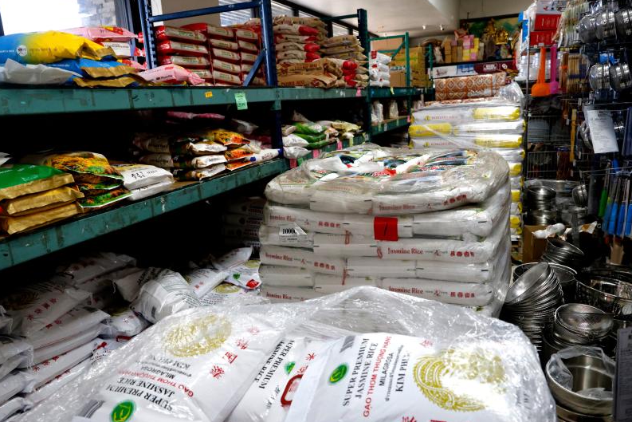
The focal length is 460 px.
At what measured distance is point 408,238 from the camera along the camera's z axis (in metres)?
1.75

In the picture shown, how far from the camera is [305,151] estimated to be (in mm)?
2948

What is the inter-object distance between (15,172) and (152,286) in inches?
32.0

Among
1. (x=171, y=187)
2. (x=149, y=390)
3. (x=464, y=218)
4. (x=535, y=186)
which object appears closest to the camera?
(x=149, y=390)

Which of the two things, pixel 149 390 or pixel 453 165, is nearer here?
pixel 149 390

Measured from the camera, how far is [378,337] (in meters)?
1.16

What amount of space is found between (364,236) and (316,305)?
0.41 m

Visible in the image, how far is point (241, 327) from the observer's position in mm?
1330

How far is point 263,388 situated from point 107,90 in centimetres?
110

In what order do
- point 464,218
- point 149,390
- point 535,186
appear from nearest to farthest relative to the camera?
point 149,390 < point 464,218 < point 535,186

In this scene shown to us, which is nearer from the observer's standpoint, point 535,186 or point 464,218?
point 464,218

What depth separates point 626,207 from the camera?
10.6 feet

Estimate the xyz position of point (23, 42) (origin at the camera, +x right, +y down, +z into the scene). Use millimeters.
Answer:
(-1015, -583, 1631)

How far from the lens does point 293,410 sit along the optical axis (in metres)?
1.05

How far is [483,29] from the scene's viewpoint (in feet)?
39.5

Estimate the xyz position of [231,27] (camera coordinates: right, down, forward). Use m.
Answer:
(-0.60, -1.30, 3.31)

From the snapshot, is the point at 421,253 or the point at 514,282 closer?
the point at 421,253

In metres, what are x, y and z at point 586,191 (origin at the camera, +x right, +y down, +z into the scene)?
(2.58, -0.18, 4.30)

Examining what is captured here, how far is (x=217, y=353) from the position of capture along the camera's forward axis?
3.92ft

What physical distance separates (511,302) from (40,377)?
2.18 m

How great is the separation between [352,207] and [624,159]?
2.81m

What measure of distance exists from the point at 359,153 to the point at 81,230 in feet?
4.86

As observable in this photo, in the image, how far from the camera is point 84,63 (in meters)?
1.58
